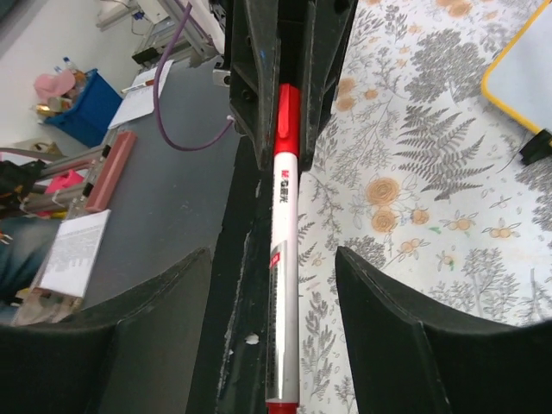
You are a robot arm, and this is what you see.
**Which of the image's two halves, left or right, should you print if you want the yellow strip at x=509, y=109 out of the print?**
left

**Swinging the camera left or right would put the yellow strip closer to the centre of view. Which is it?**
right

